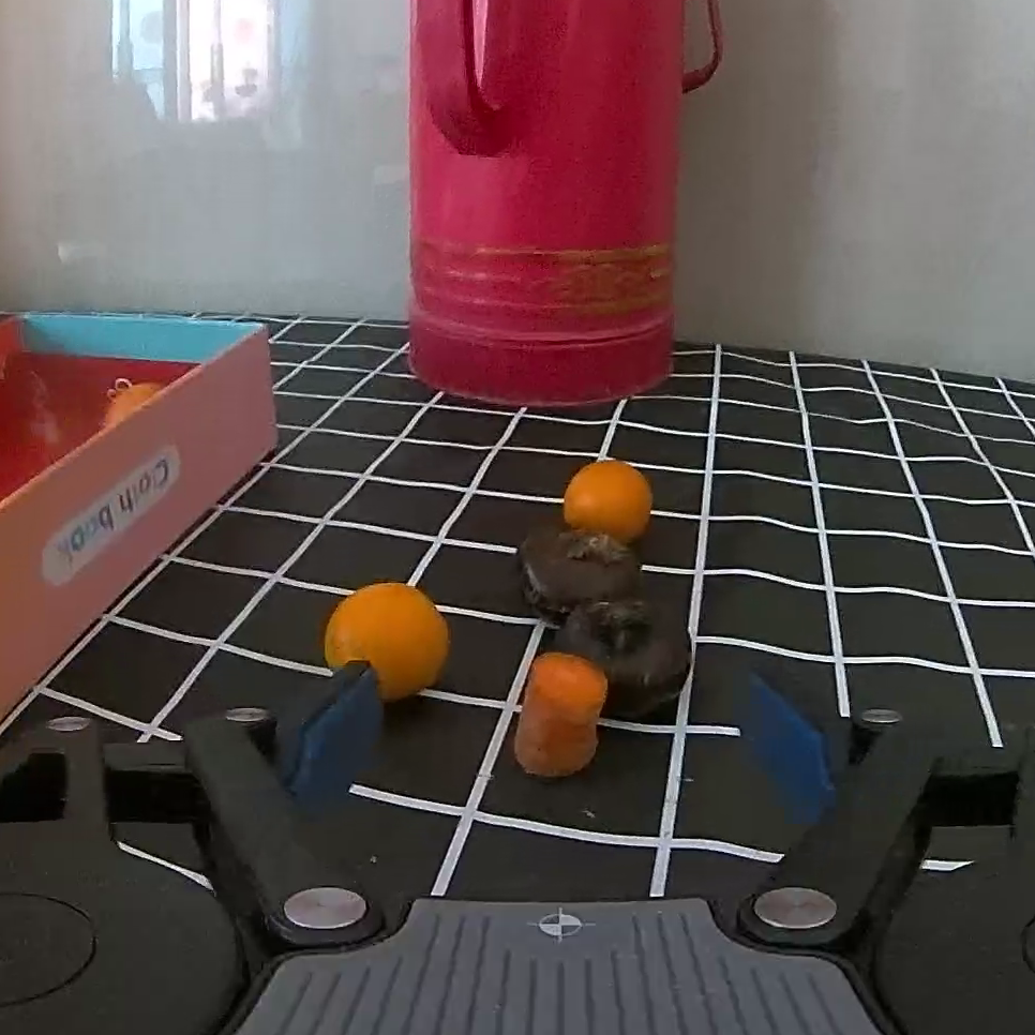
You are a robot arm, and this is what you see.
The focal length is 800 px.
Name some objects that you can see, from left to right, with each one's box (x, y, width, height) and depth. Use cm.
orange fruit: [324, 583, 125, 119]; 20.3 cm
dark brown mushroom: [519, 521, 121, 103]; 24.2 cm
dark brown mushroom: [555, 599, 137, 121]; 20.9 cm
orange fruit: [564, 460, 88, 84]; 27.3 cm

